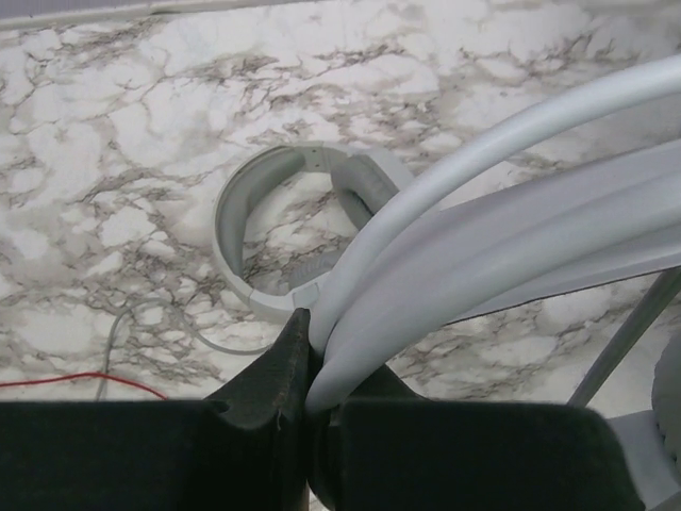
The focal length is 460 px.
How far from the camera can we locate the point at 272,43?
1.731ft

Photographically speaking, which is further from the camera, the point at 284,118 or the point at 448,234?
the point at 284,118

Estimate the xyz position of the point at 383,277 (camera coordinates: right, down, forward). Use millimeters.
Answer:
(9, 5, 100)

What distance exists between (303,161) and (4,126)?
34.5cm

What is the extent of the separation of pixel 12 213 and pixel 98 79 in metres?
0.176

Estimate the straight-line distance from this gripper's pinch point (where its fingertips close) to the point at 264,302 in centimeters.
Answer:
25.5

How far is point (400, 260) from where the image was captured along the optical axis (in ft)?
0.329

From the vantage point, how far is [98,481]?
1.18 inches

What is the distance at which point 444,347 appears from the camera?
45.3cm

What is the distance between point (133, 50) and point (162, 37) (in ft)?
0.118

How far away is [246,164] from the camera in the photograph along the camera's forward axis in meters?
0.450

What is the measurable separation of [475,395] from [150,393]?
1.046ft

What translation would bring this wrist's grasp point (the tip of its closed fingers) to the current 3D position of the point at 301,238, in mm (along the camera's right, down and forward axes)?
(-36, -38, 331)

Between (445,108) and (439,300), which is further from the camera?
(445,108)

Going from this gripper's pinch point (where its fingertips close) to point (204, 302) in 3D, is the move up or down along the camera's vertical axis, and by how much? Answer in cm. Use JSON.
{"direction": "down", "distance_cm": 2.8}

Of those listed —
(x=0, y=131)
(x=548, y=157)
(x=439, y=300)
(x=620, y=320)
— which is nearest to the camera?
(x=439, y=300)

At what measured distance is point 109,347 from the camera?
0.465 metres

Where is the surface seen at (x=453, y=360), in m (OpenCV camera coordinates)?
(0.112, 0.103, 0.450)

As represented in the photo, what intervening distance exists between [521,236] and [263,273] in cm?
41.7

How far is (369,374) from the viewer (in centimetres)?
8.6

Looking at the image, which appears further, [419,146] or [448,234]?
[419,146]

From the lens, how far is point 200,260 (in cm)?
48.0

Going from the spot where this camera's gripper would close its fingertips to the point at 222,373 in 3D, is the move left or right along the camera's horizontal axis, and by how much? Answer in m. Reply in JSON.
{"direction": "left", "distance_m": 0.112}

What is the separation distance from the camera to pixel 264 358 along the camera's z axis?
0.323 feet

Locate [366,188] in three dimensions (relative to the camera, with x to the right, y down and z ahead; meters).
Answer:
(0.022, -0.056, 0.392)

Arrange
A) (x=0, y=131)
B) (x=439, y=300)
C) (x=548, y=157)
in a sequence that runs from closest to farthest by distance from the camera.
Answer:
(x=439, y=300) < (x=548, y=157) < (x=0, y=131)

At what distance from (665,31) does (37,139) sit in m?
0.716
